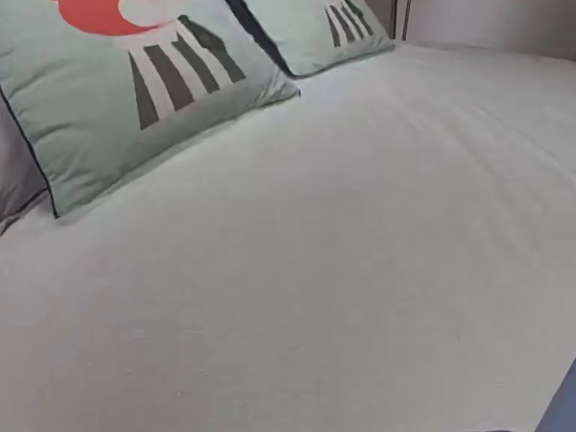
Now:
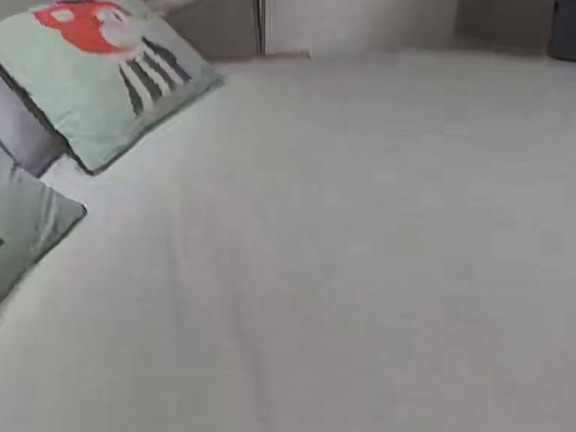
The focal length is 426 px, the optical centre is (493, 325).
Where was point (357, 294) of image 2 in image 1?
[548, 151]
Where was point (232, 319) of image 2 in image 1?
[462, 144]
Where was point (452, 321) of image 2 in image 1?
out of view
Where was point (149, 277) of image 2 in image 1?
[384, 122]
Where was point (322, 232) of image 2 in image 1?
[516, 125]
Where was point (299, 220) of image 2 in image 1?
[498, 118]
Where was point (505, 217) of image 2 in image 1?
out of view
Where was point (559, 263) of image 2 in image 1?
out of view
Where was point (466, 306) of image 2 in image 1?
out of view
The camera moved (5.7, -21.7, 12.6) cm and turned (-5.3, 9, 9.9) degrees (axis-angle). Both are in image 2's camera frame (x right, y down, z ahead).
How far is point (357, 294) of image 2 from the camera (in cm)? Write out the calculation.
Same point in image 1: (548, 151)
Lens distortion: too large to triangulate
Depth by eye ~ 31.1 cm
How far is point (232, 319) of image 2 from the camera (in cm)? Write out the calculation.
Same point in image 1: (462, 144)
Lens distortion: too large to triangulate
Depth by eye ~ 28.0 cm
